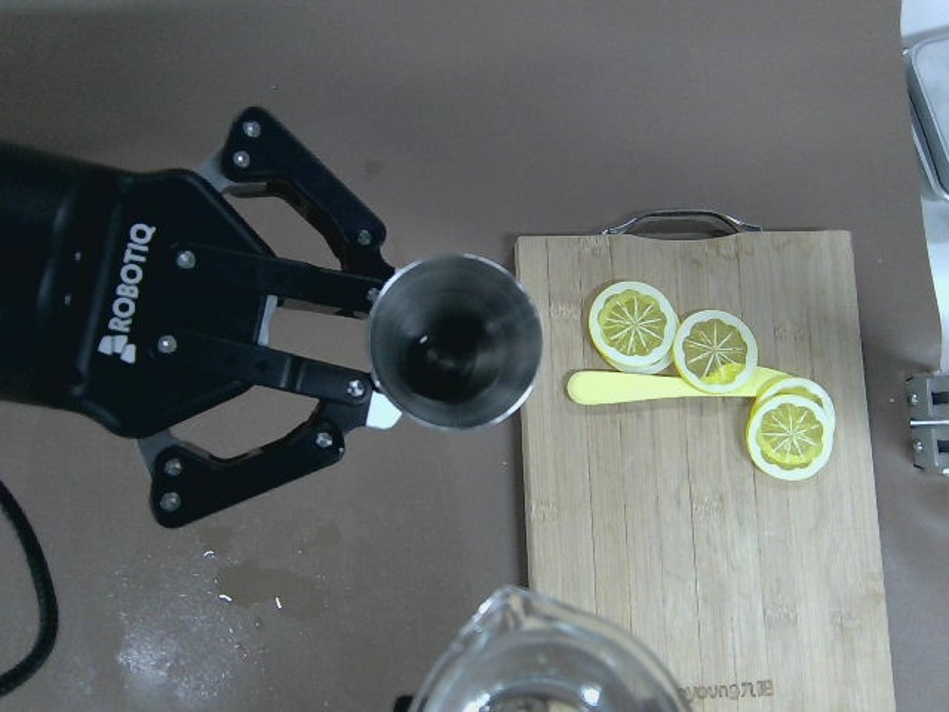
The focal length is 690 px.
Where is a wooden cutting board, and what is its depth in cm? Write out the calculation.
Position in the image: (743, 571)
Edges: (526, 481), (871, 467)
Span in pixels = √((871 − 526)² + (481 − 467)²) = 345 px
True span ≈ 23.7 cm
Depth = focal length × true span / span in pixels = 690 × 23.7 / 345 = 47.4 cm
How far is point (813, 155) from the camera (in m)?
0.508
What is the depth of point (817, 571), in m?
0.457
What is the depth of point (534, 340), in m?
0.191
